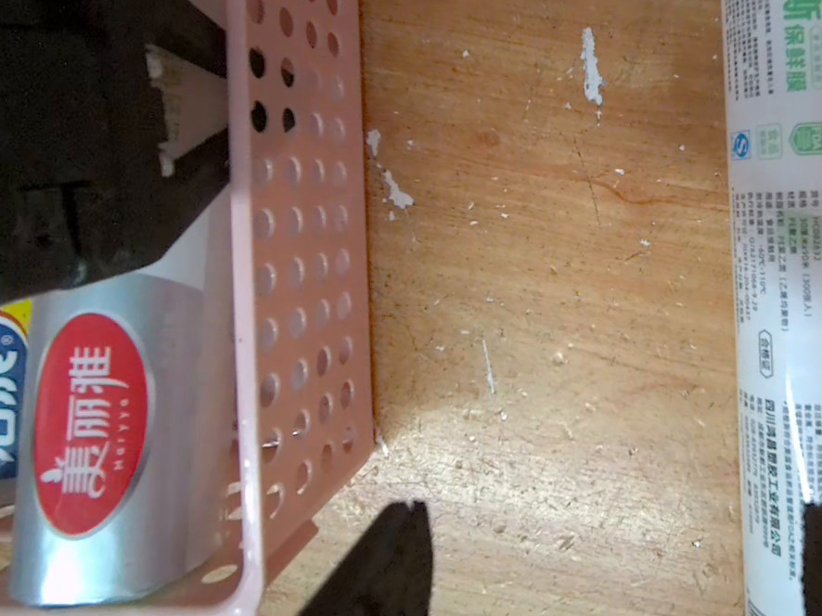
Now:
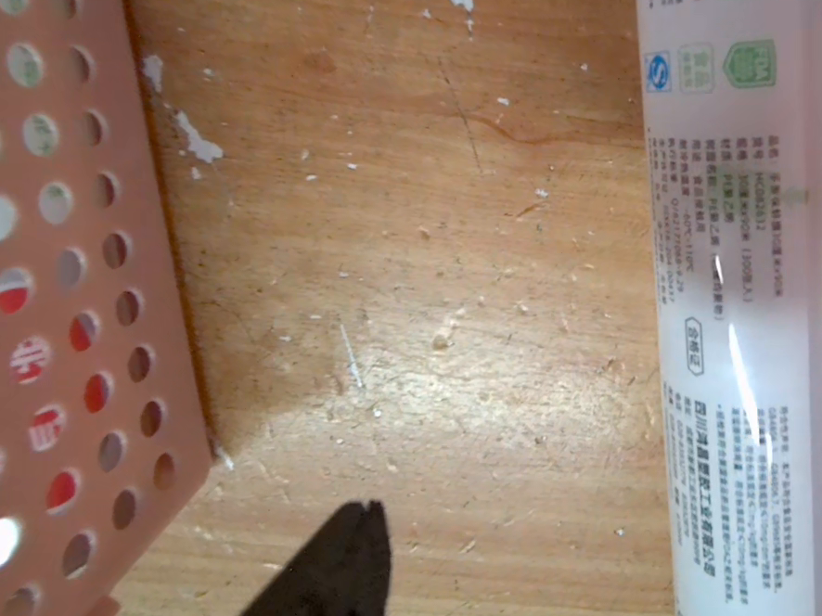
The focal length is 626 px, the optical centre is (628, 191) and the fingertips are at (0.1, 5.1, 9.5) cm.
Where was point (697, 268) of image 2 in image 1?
[768, 290]
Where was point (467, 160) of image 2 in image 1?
[589, 214]
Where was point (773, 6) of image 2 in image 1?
out of view
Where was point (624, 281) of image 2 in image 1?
[707, 318]
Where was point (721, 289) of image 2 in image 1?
[787, 307]
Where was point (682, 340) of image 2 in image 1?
[756, 350]
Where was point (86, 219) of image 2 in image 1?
[329, 236]
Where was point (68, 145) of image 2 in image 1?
[326, 183]
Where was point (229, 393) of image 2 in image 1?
[392, 391]
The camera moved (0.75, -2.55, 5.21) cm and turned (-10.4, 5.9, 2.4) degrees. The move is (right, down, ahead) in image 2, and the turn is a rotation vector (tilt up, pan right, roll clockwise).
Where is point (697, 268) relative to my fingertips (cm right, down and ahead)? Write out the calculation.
In image 1: (768, 290)
Lens distortion: small
Without the rotation = (768, 290) rotated by (10.4, -5.9, -2.4) degrees = (702, 170)
Parallax in y = 170 - 268 = -98 px
Pixels from centre = 170 - 191 = -21 px
Depth = (focal length * move down - pixels from centre * move ahead) / parallax = (626 * (-2.55) - (-21) * 5.21) / (-98) = (-1596.3 - (-109.41)) / (-98) = -1486.89 / (-98) = 15.2 cm
Right of the camera ≈ 1.7 cm
Down from the camera ≈ 1.7 cm
Offset = (right, down, depth) - fingertips = (1.7, 1.7, 15.2) - (0.1, 5.1, 9.5) = (1.6, -3.4, 5.7) cm
Between the fingers? no
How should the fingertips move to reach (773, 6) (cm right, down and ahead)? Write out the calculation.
In image 1: out of view, so can't triangulate
Depth by eye ≈ 13.3 cm
Right of the camera ≈ 3.1 cm
Down from the camera ≈ -3.7 cm
Offset = (right, down, depth) - fingertips = (3.1, -3.7, 13.3) - (0.1, 5.1, 9.5) = (3.0, -8.8, 3.8) cm
Between the fingers? no
